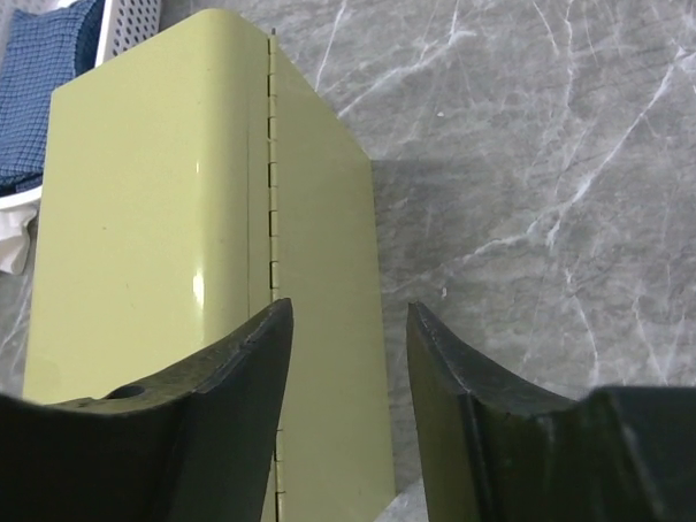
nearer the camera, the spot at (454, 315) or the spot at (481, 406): the spot at (481, 406)
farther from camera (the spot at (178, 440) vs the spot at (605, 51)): the spot at (605, 51)
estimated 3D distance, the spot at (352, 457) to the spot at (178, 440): 0.228 meters
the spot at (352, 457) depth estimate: 0.271 meters
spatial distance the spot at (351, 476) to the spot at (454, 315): 0.143 meters
